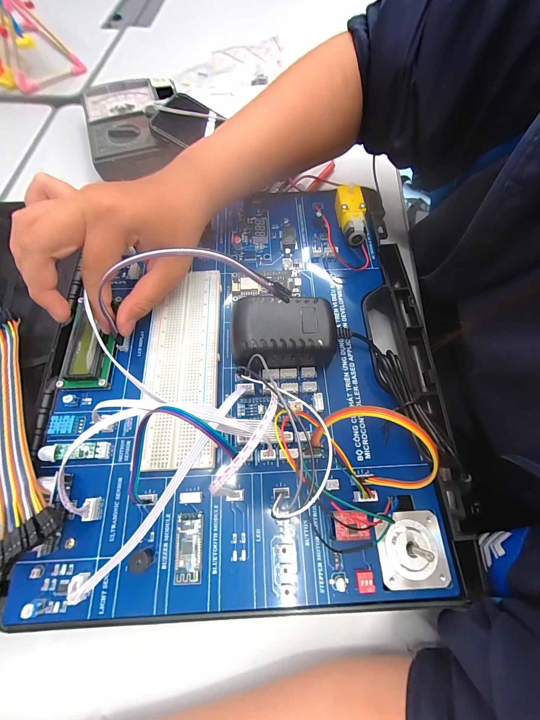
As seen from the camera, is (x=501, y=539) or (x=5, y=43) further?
(x=5, y=43)

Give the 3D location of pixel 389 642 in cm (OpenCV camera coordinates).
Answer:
(8.0, 18.9, 19.8)

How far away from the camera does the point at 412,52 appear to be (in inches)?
7.87

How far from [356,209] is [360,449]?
0.216 meters

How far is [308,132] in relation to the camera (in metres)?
0.248

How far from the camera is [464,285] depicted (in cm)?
24.2

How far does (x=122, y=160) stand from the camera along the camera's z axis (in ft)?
1.142

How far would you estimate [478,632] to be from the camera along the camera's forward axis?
0.499ft

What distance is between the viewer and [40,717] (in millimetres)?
185

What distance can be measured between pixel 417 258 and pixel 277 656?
0.362 m

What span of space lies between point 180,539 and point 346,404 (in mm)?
144

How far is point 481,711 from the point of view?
129 mm

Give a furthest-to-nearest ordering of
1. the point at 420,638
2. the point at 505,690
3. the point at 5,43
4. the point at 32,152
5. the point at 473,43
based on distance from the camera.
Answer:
the point at 32,152
the point at 5,43
the point at 420,638
the point at 473,43
the point at 505,690

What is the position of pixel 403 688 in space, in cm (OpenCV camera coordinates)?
(7.2, 17.8, 16.0)

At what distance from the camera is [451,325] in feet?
0.912

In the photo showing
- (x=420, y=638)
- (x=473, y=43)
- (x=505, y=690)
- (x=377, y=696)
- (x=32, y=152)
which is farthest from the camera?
(x=32, y=152)

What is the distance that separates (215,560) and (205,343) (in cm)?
14.8

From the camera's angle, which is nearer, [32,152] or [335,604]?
[335,604]

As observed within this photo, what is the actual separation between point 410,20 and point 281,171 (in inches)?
4.78

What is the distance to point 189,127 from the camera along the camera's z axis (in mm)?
352

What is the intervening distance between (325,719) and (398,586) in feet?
0.240

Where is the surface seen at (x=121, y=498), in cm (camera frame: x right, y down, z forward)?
(-9.8, 9.1, 19.6)

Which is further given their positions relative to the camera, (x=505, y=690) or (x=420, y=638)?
(x=420, y=638)
